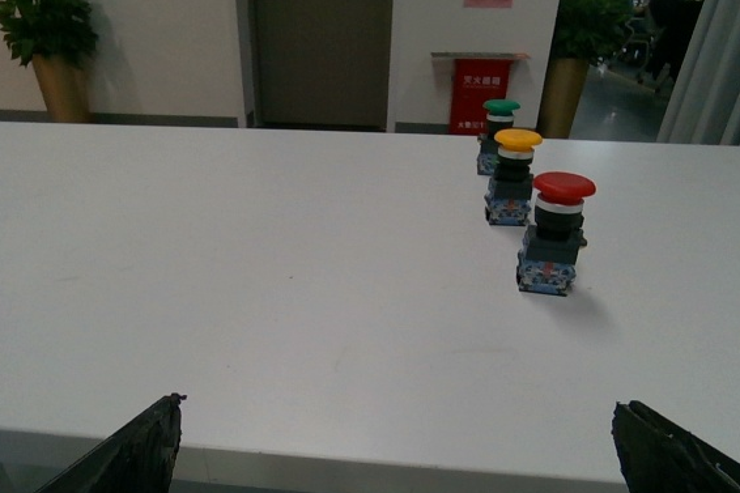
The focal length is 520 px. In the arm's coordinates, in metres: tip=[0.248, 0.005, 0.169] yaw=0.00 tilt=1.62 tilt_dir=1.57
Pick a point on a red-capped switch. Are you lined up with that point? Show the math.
Red-capped switch: at (552, 232)
Spot straight below the gripper: below the image
Error right in the image ≈ 0.120 m
Error up in the image ≈ 0.234 m
Image right, in the arm's axes = (cos(yaw), sin(yaw)) = (cos(0.00), sin(0.00)) = (1.000, 0.000)
Image up, in the arm's axes = (-sin(yaw), cos(yaw)) = (0.000, 1.000)
Move = error right * image right + error up * image up = 0.120 * (1.000, 0.000) + 0.234 * (0.000, 1.000) = (0.120, 0.234) m
New position = tip + move = (0.248, 0.005) + (0.120, 0.234) = (0.368, 0.239) m
Length of the move = sqrt(0.120^2 + 0.234^2) = 0.263 m
Lined up (within 0.02 m)? 0.263 >= 0.02, so no
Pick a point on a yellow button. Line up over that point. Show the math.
Yellow button: at (514, 175)
Spot straight below the gripper: below the image
Error right in the image ≈ 0.129 m
Error up in the image ≈ 0.355 m
Image right, in the arm's axes = (cos(yaw), sin(yaw)) = (cos(0.00), sin(0.00)) = (1.000, 0.000)
Image up, in the arm's axes = (-sin(yaw), cos(yaw)) = (0.000, 1.000)
Move = error right * image right + error up * image up = 0.129 * (1.000, 0.000) + 0.355 * (0.000, 1.000) = (0.129, 0.355) m
New position = tip + move = (0.248, 0.005) + (0.129, 0.355) = (0.377, 0.360) m
Length of the move = sqrt(0.129^2 + 0.355^2) = 0.378 m
Already lined up (within 0.02 m)? 0.378 >= 0.02, so no
